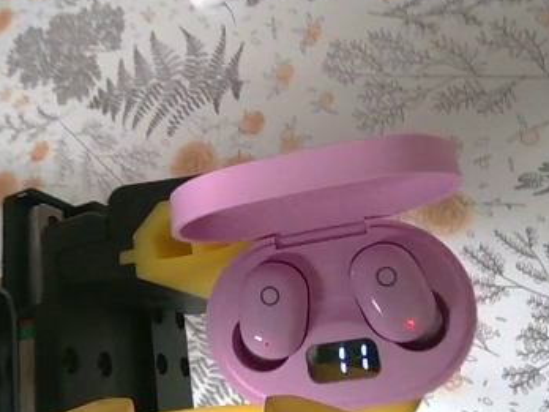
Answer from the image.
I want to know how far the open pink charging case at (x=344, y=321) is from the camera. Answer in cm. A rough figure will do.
The photo places the open pink charging case at (x=344, y=321) at a depth of 14cm.
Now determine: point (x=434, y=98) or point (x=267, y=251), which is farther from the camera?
Of the two, point (x=434, y=98) and point (x=267, y=251), the farther is point (x=434, y=98).
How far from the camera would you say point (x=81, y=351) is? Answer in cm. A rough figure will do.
The camera's distance to point (x=81, y=351) comes out to 16cm.
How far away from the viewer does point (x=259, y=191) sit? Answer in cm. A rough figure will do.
The distance between the lens and point (x=259, y=191) is 11cm.
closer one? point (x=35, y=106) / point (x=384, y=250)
Comparing point (x=35, y=106) and point (x=384, y=250), the smaller distance from the camera belongs to point (x=384, y=250).
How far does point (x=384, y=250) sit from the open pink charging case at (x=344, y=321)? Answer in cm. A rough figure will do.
The vector from the open pink charging case at (x=344, y=321) to point (x=384, y=250) has a length of 2cm.
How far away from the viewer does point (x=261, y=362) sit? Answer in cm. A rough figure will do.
The z-distance from the camera to point (x=261, y=362) is 14cm.
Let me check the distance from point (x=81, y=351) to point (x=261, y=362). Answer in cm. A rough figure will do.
The estimated distance from point (x=261, y=362) to point (x=81, y=351) is 5cm.
